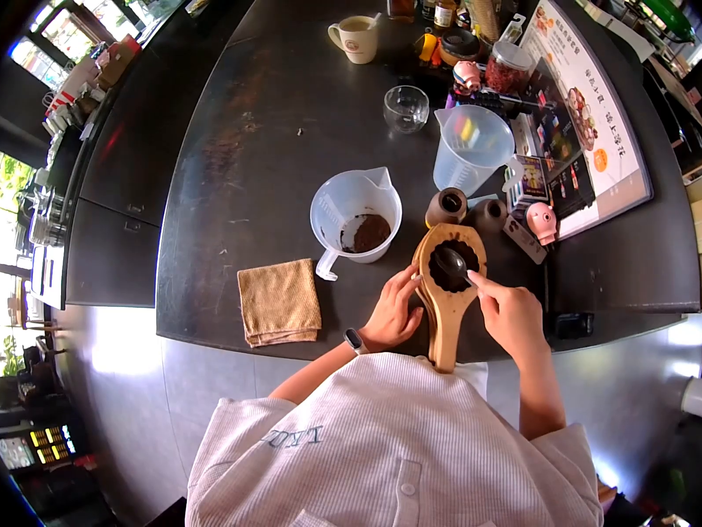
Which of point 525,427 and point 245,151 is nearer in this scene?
point 525,427

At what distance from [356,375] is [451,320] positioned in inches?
6.04

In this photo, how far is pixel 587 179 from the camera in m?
0.268

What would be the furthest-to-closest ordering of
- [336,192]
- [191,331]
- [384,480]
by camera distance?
1. [191,331]
2. [336,192]
3. [384,480]

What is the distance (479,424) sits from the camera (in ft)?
0.735

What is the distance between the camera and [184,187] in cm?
57.2

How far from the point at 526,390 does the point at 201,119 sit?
925 millimetres

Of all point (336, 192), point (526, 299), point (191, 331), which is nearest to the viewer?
point (526, 299)

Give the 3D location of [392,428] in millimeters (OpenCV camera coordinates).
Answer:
(39, 162, 229)

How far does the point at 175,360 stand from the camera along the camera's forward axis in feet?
4.785

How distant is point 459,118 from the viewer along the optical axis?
17.75 inches

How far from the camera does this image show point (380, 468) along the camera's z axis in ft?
0.616

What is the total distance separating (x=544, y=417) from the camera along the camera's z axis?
0.245m

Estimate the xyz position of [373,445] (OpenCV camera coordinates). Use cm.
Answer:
(1.9, 17.0, 21.0)

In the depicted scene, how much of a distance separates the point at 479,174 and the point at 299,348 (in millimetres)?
476

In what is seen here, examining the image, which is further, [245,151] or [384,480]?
[245,151]

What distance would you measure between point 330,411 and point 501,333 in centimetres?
21.5

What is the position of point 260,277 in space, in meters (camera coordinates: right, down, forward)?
(-0.172, 0.026, 0.495)

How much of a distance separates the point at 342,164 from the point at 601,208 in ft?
1.538

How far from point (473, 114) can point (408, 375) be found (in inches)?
17.50

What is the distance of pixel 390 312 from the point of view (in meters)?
0.400

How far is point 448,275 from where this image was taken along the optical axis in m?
0.370

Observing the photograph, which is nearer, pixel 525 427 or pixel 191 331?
pixel 525 427
